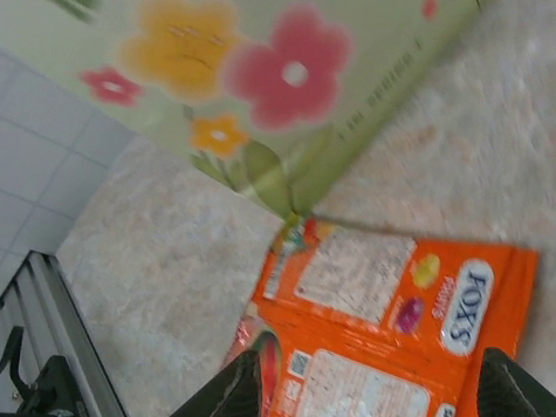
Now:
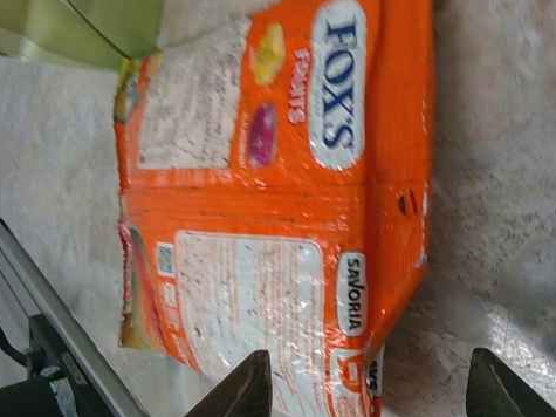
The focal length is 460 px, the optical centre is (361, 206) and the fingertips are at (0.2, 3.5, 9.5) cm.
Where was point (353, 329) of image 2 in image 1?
out of view
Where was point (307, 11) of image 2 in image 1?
[458, 258]
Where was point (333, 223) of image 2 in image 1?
[442, 384]
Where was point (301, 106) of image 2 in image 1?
[442, 310]
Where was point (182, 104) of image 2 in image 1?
[350, 271]
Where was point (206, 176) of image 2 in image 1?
[358, 323]
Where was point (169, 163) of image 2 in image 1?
[327, 303]
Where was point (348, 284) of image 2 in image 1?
out of view
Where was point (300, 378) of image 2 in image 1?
out of view
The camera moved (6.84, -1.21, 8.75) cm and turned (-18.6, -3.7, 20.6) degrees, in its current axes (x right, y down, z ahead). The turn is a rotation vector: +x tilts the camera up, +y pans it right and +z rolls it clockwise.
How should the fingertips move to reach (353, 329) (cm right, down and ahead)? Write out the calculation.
In image 1: out of view, so can't triangulate
Depth by eye ≈ 11.8 cm
Right of the camera = (x - centre x) × depth / focal length = (353 - 361) × 11.8 / 460 = -0.2 cm
Down from the camera = (y - centre y) × depth / focal length = (329 - 206) × 11.8 / 460 = 3.2 cm
From the fingertips = (right, down, depth) - fingertips = (-0.2, 3.2, 11.8) - (0.2, 3.5, 9.5) = (-0.4, -0.3, 2.3) cm
If I closed now, would that point be between the fingertips? no
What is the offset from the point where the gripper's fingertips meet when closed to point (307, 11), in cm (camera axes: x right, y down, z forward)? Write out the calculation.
In image 1: (458, 258)
Lens distortion: small
Without the rotation = (458, 258) rotated by (18.6, 3.7, -20.6) degrees = (478, 64)
Disparity in x = 478 - 307 = 171 px
Pixels from centre = 478 - 361 = 117 px
Depth = (focal length × move right - pixels from centre × move ahead) / disparity = (460 × 6.84 - 117 × 8.75) / 171 = (3146.4 - 1023.75) / 171 = 2122.65 / 171 = 12.4 cm
Right of the camera = (x - centre x) × depth / focal length = (307 - 361) × 12.4 / 460 = -1.5 cm
Down from the camera = (y - centre y) × depth / focal length = (11 - 206) × 12.4 / 460 = -5.3 cm
From the fingertips = (right, down, depth) - fingertips = (-1.5, -5.3, 12.4) - (0.2, 3.5, 9.5) = (-1.7, -8.8, 2.9) cm
If I closed now, would that point be between the fingertips? no
